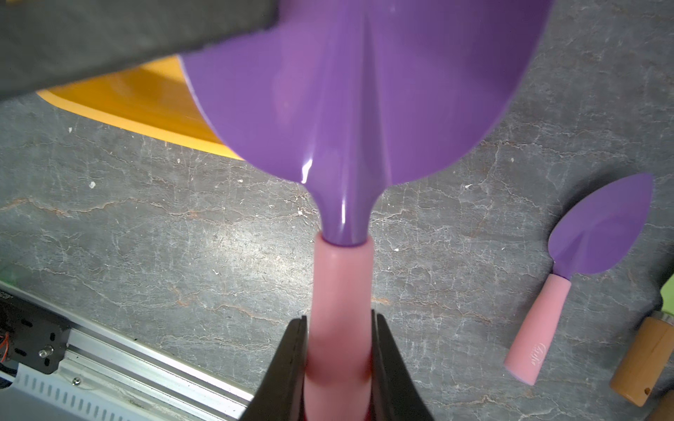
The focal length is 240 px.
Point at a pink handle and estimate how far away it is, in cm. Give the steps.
Position in the image: (527, 353)
Endpoints: (517, 378), (558, 276)
Span in the image = √((558 - 517)² + (378 - 276)²) = 110 px
Actual span ≈ 10.2 cm
Depth = focal length × actual span / span in the image = 240 × 10.2 / 110 = 22.3 cm
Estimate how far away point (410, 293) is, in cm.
26.1
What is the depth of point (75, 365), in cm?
29.9
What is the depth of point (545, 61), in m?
0.22
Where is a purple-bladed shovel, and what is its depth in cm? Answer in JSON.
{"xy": [593, 237], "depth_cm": 23.3}
